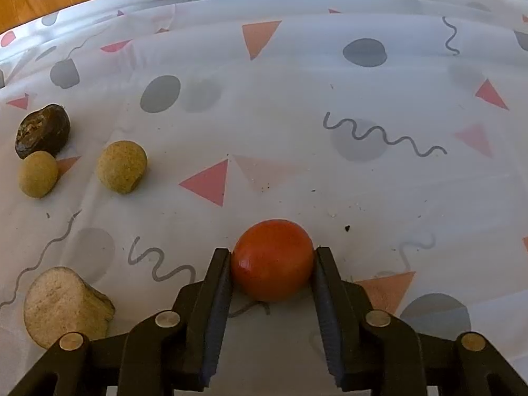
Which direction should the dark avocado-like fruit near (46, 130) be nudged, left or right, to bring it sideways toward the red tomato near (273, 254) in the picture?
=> right
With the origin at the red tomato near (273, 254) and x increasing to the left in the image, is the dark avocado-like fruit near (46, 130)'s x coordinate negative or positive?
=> positive
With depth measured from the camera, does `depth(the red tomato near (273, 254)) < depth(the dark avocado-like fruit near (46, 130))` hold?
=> yes
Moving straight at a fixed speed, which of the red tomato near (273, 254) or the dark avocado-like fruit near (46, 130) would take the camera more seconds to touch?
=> the dark avocado-like fruit
